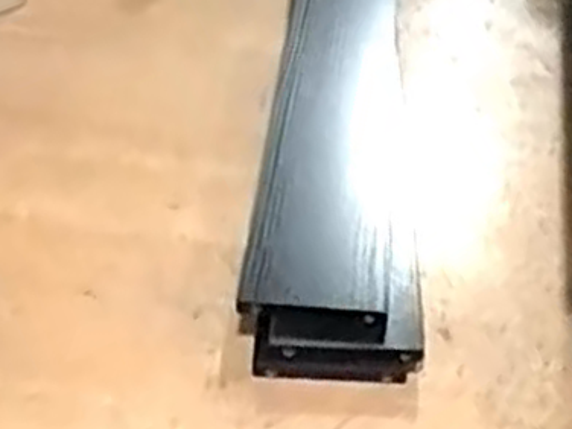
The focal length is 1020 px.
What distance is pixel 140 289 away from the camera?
70.4cm

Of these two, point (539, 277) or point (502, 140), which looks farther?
point (502, 140)

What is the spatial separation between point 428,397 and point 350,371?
0.05 metres

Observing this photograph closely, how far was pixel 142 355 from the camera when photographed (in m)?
0.66

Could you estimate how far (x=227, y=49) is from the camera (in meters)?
0.92

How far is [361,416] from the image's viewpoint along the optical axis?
25.15 inches

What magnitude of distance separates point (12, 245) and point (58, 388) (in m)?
0.13

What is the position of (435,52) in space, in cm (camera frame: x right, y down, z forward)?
(13.8, -14.8, 92.6)

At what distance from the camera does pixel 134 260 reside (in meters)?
0.73

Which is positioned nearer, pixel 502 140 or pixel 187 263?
pixel 187 263

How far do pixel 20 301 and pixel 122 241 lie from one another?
0.277 feet

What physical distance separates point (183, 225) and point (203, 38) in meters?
0.27

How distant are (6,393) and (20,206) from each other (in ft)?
0.54

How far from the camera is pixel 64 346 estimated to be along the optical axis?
2.174ft

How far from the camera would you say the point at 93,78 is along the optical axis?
914mm

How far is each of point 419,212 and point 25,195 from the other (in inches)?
11.49

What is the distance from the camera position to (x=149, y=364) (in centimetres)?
65.5

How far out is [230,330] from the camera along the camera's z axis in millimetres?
678

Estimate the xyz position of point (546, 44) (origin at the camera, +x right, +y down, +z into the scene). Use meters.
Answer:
(0.250, -0.162, 0.962)

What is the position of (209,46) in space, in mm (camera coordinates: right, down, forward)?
(-70, -154, 931)
